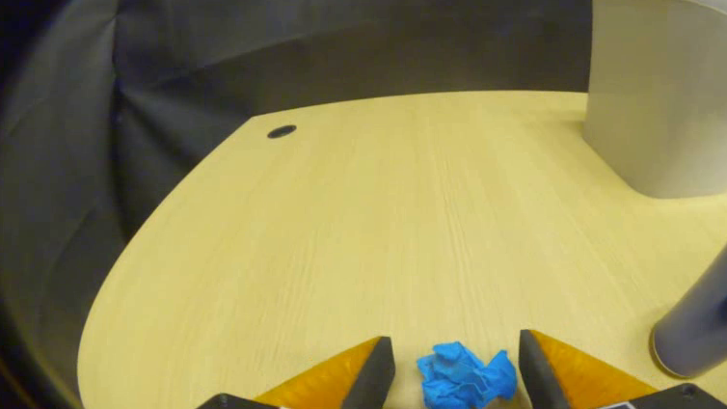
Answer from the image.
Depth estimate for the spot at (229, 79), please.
66.4 cm
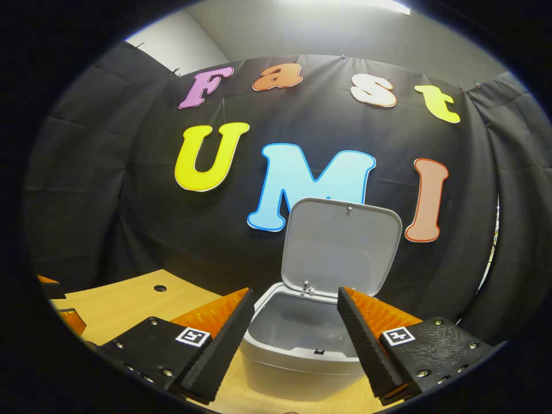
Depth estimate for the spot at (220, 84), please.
68.4 cm
